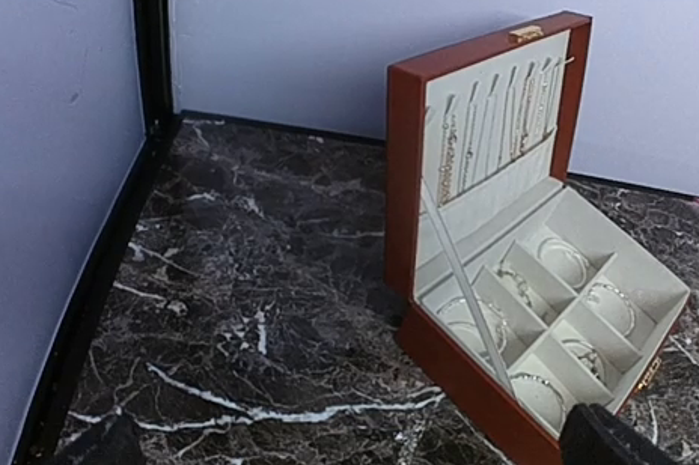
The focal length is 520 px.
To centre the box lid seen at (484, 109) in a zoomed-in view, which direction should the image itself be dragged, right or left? left
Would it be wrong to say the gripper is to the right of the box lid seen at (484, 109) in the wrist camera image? yes
